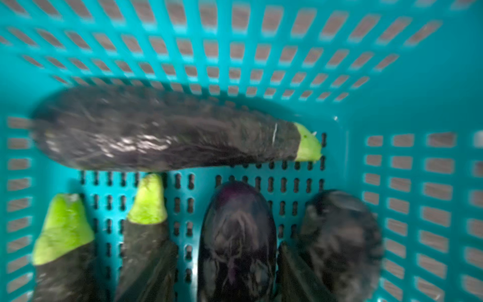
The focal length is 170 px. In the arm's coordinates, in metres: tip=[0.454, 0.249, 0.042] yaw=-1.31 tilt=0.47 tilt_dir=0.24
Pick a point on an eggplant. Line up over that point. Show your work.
Eggplant: pixel (236, 242)
Going straight down, the gripper lands at: (233, 248)
Gap right in the picture: about 0.001 m
Gap up in the picture: about 0.012 m
Picture right, in the arm's axes = (cos(yaw), sin(yaw)) = (cos(-1.31), sin(-1.31)) = (0.258, -0.966)
Picture up, in the arm's axes = (-sin(yaw), cos(yaw)) = (0.966, 0.258)
Move = gap right * picture right + gap up * picture up = 0.001 * (0.258, -0.966) + 0.012 * (0.966, 0.258) = (0.012, 0.002) m
New position = tip + move = (0.454, 0.249) + (0.012, 0.002) = (0.466, 0.251) m
Length of the move = sqrt(0.012^2 + 0.002^2) = 0.012 m
Lined up to begin with (within 0.02 m)? 0.012 < 0.02, so yes
